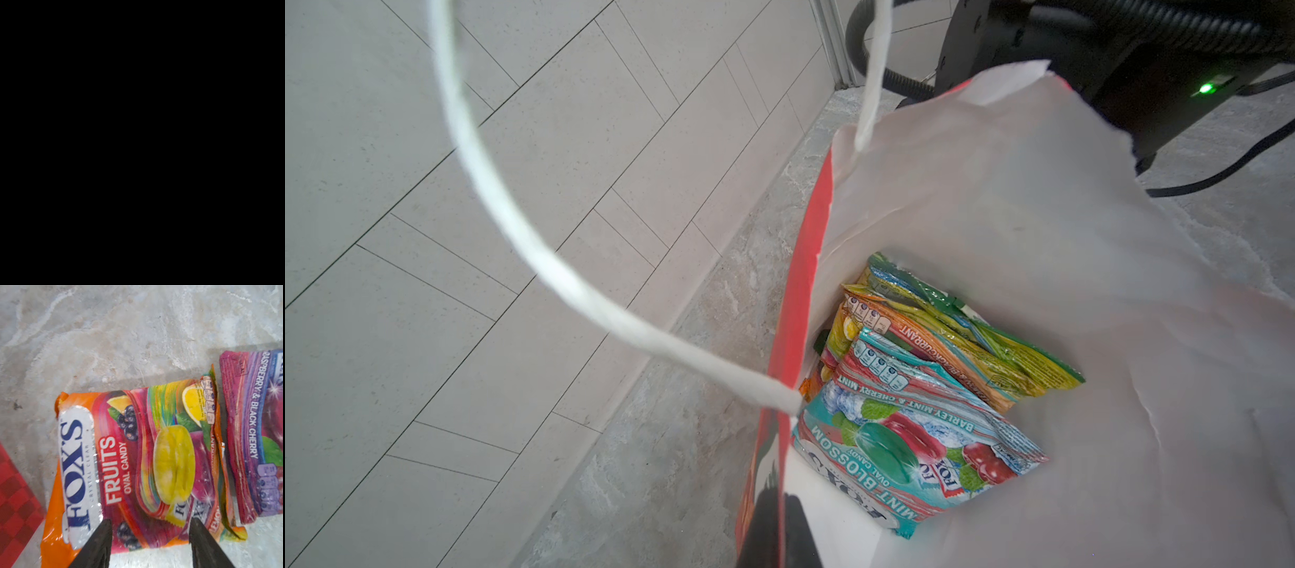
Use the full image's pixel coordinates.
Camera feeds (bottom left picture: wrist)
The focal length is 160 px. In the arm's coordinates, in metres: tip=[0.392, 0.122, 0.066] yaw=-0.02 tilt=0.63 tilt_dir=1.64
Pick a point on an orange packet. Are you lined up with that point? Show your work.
Orange packet: pixel (127, 457)
Going straight down, the gripper lands at: (150, 518)
Gap right in the image ≈ -0.016 m
Gap up in the image ≈ 0.040 m
Image right, in the arm's axes = (cos(yaw), sin(yaw)) = (cos(-0.02), sin(-0.02)) = (1.000, -0.020)
Image up, in the arm's axes = (-sin(yaw), cos(yaw)) = (0.020, 1.000)
Move = gap right * image right + gap up * image up = -0.016 * (1.000, -0.020) + 0.040 * (0.020, 1.000) = (-0.015, 0.040) m
Goal = tip + move = (0.392, 0.122) + (-0.015, 0.040) = (0.377, 0.162) m
Length of the move = sqrt((-0.015)^2 + 0.040^2) = 0.043 m
Lined up (within 0.02 m)? 0.043 >= 0.02, so no
